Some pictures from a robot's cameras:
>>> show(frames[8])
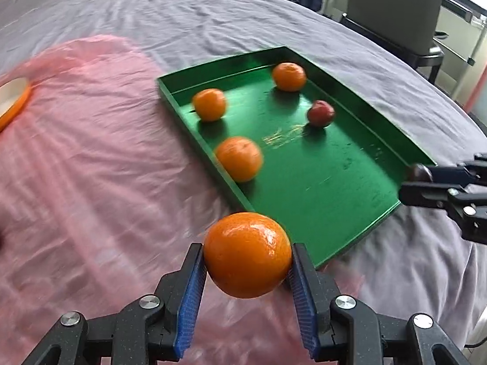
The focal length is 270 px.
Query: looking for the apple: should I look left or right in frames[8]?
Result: Right
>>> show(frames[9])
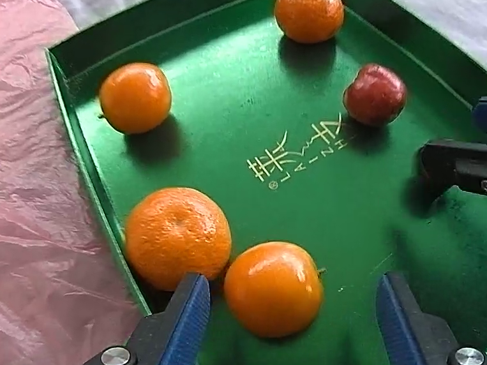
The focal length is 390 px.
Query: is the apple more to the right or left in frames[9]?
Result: Right
